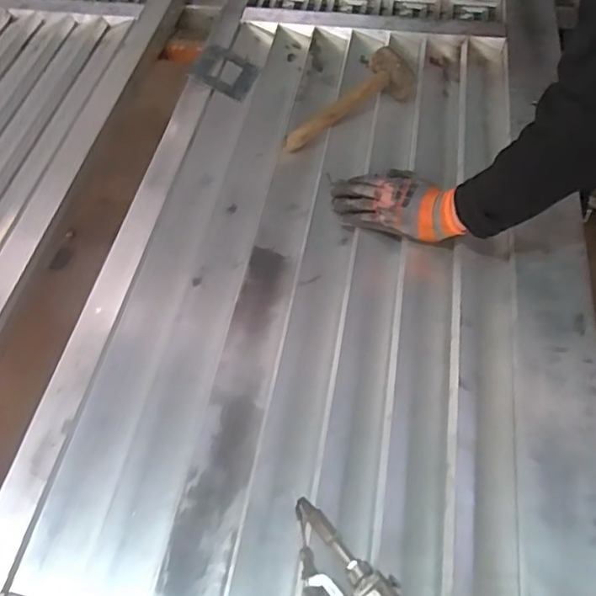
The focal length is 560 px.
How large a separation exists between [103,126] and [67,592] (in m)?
0.76

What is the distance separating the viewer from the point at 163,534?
0.63 metres

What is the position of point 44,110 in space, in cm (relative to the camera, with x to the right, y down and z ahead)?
(-49.8, -36.8, 110.5)

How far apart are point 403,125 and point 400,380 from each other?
0.52 meters

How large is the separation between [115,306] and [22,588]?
0.35 m

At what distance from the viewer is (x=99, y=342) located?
0.75 metres

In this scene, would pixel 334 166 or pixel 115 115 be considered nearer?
pixel 334 166

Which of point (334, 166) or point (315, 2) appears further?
point (315, 2)

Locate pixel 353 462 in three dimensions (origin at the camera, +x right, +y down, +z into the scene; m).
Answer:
(0.066, 0.193, 0.661)

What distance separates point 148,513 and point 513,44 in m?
1.09

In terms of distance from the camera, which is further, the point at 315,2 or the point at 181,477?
the point at 315,2

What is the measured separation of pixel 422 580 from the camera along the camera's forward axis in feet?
1.97

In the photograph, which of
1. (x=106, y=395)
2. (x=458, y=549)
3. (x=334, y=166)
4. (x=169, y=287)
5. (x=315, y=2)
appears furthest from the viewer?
(x=315, y=2)

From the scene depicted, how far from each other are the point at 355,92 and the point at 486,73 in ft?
0.98

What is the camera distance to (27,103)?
1.13m

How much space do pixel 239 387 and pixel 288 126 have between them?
50.2 cm

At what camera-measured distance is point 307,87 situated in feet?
3.56

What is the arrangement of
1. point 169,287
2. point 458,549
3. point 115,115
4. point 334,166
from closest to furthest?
point 458,549 → point 169,287 → point 334,166 → point 115,115

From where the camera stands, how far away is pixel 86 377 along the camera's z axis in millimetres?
730

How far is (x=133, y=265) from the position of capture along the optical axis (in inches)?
32.51

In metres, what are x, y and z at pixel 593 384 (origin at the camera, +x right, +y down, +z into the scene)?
(0.364, 0.106, 0.692)

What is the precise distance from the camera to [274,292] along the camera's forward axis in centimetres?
81.0

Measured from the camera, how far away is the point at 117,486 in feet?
2.14
